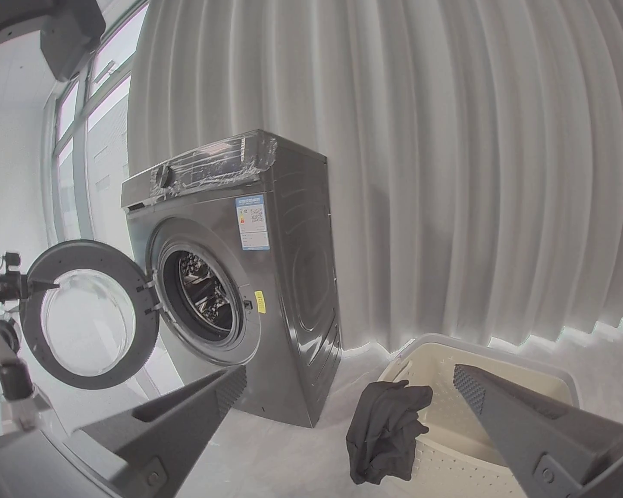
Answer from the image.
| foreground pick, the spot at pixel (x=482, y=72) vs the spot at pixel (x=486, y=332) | the spot at pixel (x=482, y=72) |
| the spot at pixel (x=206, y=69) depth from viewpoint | 858 mm |
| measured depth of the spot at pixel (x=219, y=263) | 536 mm |
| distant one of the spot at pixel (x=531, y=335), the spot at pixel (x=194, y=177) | the spot at pixel (x=531, y=335) |
